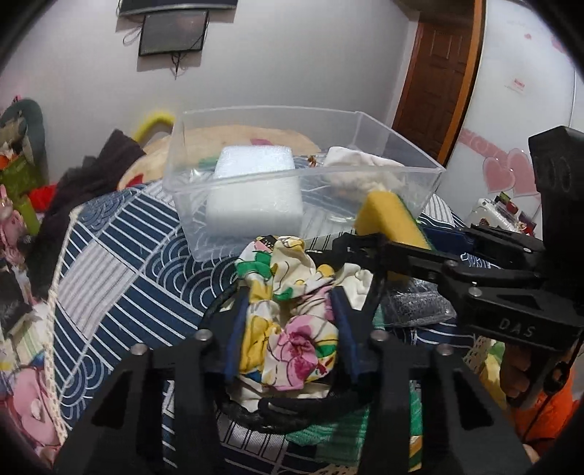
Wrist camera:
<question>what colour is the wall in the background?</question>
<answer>the wall is white.</answer>
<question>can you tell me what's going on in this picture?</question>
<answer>a black gripper is reaching toward a bunched-up floral cloth on a patterned bedspread, with a clear plastic bin holding white items behind it.</answer>
<question>Please give distance of the floral cloth at x=292, y=322 from the point at x=371, y=76.</question>
<answer>~86.1 inches</answer>
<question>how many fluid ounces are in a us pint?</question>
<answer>there are 16 fluid ounces in a us pint.</answer>
<question>When you look at this picture and think about how far things are from the camera, which would you say is nearer, the white foam block at x=252, y=183 or the floral cloth at x=292, y=322?</question>
<answer>the floral cloth</answer>
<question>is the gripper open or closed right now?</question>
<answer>it looks open</answer>
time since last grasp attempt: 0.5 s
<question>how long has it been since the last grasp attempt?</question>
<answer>it's been 0.5 seconds since the last grasp attempt.</answer>
<question>what depth is the point at x=414, y=77 at</question>
<answer>~59.2 inches</answer>
<question>please estimate depth for the blue patterned bedspread at x=120, y=256</question>
<answer>~5.8 inches</answer>
